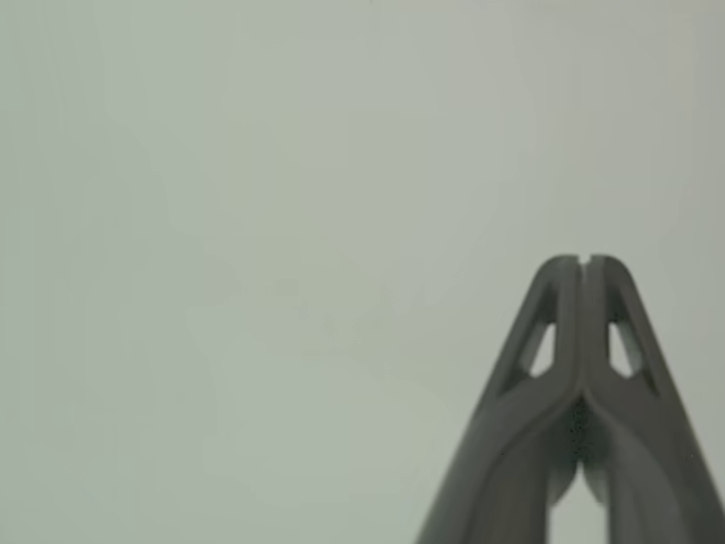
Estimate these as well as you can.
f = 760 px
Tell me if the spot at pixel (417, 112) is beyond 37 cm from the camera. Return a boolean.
true

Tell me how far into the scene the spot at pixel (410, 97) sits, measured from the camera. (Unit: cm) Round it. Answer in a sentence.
The spot at pixel (410, 97) lies at roughly 57 cm from the camera.

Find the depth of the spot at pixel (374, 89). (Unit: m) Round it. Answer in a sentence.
From the lens, the spot at pixel (374, 89) is about 0.58 m away.

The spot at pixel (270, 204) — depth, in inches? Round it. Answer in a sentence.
The spot at pixel (270, 204) lies at roughly 25 in from the camera.

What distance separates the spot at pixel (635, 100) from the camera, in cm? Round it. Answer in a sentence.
Relative to the camera, the spot at pixel (635, 100) sits at a depth of 53 cm.

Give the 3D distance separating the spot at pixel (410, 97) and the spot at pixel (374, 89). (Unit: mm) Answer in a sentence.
The distance separating the spot at pixel (410, 97) and the spot at pixel (374, 89) is roughly 26 mm.

